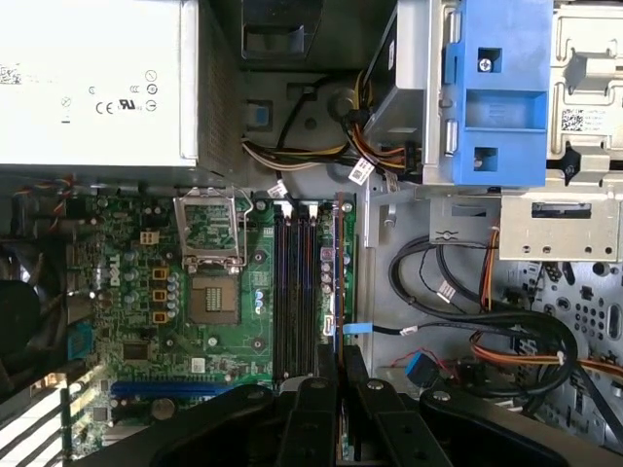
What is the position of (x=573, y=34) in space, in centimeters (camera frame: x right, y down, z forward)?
(12.2, -9.5, 17.8)

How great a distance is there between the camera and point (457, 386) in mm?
301

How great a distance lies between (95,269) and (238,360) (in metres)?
0.144

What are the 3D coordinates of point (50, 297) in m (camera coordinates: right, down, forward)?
(-0.179, 0.040, 0.260)

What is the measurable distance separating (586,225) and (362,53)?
7.15 inches

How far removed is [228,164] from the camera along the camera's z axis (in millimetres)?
253

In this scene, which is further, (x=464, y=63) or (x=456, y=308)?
(x=456, y=308)

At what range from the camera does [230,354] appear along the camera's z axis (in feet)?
1.088

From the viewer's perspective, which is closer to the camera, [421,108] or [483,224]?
[421,108]

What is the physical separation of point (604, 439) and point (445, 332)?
132 mm

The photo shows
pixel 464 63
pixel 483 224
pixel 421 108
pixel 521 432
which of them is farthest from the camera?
pixel 483 224

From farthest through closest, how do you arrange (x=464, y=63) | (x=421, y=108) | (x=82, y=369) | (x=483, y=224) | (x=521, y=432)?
(x=82, y=369) → (x=483, y=224) → (x=421, y=108) → (x=464, y=63) → (x=521, y=432)

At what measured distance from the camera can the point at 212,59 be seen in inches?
7.95

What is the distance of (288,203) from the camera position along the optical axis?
31.5 cm

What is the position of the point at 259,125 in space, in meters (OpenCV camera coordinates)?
(-0.045, -0.097, 0.328)

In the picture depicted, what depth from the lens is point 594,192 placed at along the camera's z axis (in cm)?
18.2

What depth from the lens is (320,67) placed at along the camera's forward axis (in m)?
0.314

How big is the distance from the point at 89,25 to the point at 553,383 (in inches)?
13.10

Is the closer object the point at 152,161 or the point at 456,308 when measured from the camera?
the point at 152,161

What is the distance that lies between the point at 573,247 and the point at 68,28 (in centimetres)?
25.8

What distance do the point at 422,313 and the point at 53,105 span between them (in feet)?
1.005

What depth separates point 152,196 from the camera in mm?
323

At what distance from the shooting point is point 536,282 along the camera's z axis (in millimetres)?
311
